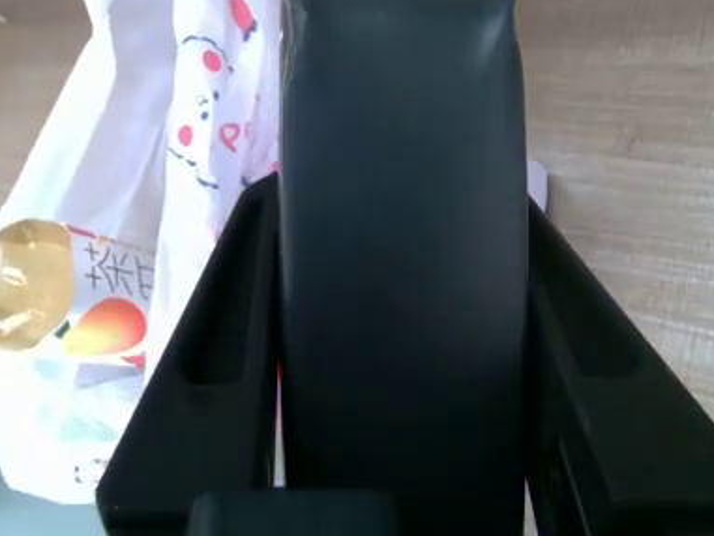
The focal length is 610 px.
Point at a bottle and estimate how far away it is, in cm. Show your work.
Position in the image: (47, 285)
Edge pixels: (17, 348), (32, 220)
Size in the image = sqrt((32 - 17)^2 + (348 - 220)^2) = 129 px
Physical size ≈ 6.4 cm
Depth = focal length * physical size / size in the image = 610 * 6.4 / 129 = 30.3 cm
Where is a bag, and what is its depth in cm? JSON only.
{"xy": [109, 154], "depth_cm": 44.7}
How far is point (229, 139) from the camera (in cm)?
32.8
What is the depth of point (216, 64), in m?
0.324
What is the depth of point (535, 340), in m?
0.091
